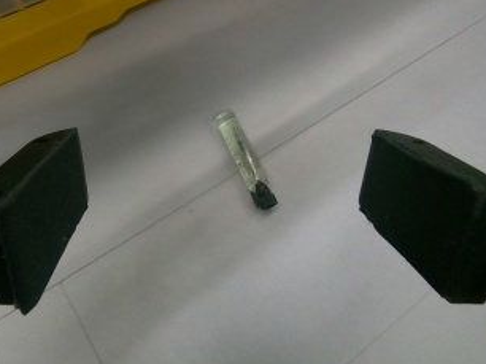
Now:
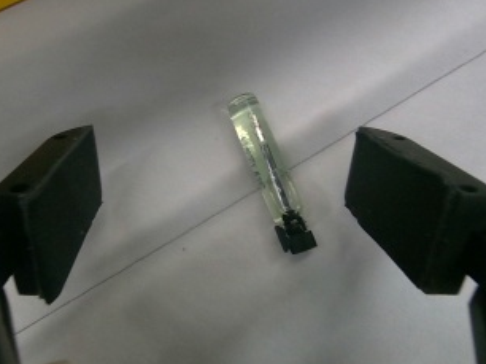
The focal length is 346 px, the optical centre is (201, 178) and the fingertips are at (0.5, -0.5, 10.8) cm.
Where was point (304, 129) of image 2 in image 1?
[270, 130]
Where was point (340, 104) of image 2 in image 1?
[298, 111]
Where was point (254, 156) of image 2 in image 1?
[234, 150]
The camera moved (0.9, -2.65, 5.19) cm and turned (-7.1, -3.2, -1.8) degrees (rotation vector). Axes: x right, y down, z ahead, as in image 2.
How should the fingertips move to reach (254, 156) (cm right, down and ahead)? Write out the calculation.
In image 1: (234, 150)
Lens distortion: small
Without the rotation = (234, 150) rotated by (7.1, 3.2, 1.8) degrees = (256, 107)
Shift in y = 107 - 156 = -49 px
Pixels from centre = 107 - 178 = -71 px
Depth = (focal length * move down - pixels from centre * move ahead) / shift = (346 * (-2.65) - (-71) * 5.19) / (-49) = (-916.9 - (-368.49)) / (-49) = -548.41 / (-49) = 11.2 cm
Right of the camera = (x - centre x) * depth / focal length = (254 - 201) * 11.2 / 346 = 1.7 cm
Down from the camera = (y - centre y) * depth / focal length = (156 - 178) * 11.2 / 346 = -0.7 cm
Offset = (right, down, depth) - fingertips = (1.7, -0.7, 11.2) - (0.5, -0.5, 10.8) = (1.2, -0.2, 0.4) cm
Would the fingertips close on that exact spot? yes
